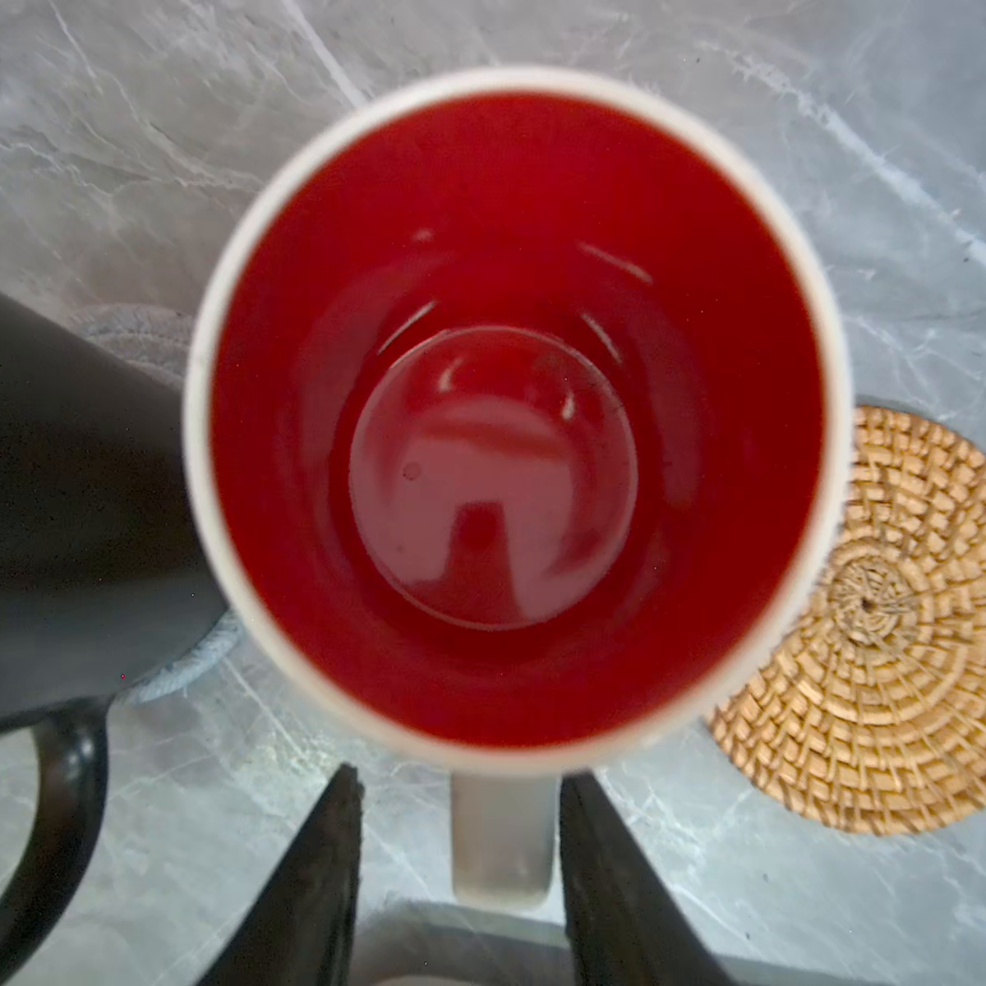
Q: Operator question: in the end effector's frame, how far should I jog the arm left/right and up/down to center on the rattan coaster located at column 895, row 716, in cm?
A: 11.7 right and 3.1 down
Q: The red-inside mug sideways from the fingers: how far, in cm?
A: 1.8 right
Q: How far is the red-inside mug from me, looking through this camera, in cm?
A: 14.0
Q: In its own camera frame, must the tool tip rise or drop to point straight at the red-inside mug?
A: up
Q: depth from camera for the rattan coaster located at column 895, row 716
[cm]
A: 14.8
